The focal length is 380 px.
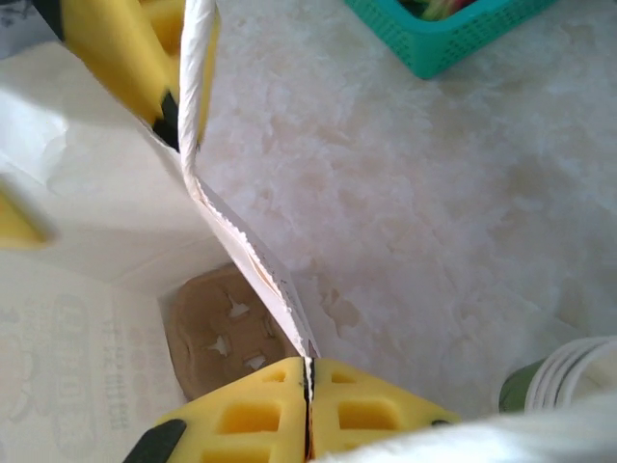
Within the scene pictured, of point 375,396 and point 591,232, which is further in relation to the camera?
point 591,232

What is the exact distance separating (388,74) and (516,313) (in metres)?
0.290

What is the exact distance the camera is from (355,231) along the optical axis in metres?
0.379

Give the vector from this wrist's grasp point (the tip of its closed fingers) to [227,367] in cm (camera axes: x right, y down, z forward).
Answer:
(-6.4, 6.7, 20.1)

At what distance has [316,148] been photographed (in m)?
0.420

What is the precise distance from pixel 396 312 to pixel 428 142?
0.597 feet

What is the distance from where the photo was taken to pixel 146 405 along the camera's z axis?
0.216 metres

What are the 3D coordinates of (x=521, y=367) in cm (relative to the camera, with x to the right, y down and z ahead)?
(17.7, 11.0, 31.3)

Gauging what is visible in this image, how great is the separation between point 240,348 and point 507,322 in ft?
0.746

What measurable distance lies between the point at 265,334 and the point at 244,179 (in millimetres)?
188

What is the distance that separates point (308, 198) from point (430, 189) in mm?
124

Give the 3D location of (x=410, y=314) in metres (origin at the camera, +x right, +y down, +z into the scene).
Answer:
(0.092, 0.071, 0.342)

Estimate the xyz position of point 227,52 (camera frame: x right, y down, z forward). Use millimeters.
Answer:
(-107, -240, 495)

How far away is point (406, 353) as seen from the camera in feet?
1.087

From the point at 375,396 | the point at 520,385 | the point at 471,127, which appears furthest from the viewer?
the point at 471,127

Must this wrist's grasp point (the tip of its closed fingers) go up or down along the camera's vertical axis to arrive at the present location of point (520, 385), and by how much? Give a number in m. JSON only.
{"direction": "down", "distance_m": 0.065}

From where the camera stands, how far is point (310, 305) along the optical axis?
14.20 inches

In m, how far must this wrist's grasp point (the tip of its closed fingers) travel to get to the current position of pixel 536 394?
0.175

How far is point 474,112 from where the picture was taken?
1.312 feet

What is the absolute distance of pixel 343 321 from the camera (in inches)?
13.78

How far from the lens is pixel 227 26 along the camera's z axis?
1.681ft

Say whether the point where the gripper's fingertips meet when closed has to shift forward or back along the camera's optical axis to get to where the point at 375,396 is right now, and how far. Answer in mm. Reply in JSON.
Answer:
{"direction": "back", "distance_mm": 23}

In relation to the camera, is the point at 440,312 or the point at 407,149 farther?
the point at 407,149

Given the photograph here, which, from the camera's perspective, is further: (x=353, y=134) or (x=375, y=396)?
(x=353, y=134)

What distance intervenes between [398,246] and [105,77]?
29.7 centimetres

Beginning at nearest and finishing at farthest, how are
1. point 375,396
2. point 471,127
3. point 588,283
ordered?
point 375,396 → point 588,283 → point 471,127

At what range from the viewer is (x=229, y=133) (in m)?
0.448
